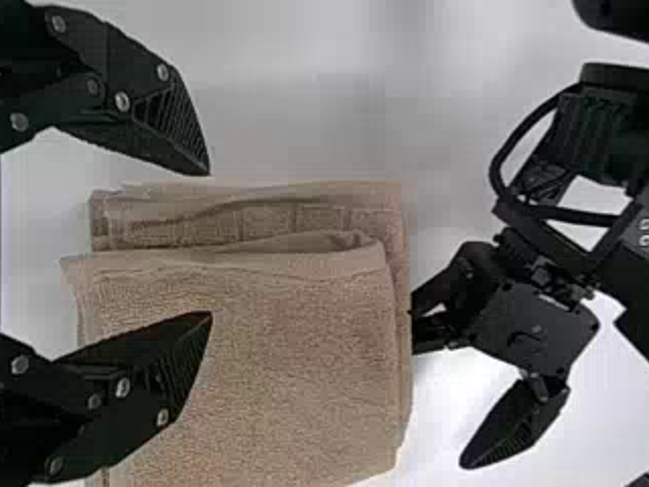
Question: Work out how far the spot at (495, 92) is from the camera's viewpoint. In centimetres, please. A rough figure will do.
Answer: Approximately 34cm.

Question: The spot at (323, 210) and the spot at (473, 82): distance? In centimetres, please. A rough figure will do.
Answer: Approximately 17cm.

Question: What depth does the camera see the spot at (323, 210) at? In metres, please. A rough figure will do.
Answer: Approximately 0.25m.

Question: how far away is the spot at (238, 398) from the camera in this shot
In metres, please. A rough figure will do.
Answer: Approximately 0.26m.

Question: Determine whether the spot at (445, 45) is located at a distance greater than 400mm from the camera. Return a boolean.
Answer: False

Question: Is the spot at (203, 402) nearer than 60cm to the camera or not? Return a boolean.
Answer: True

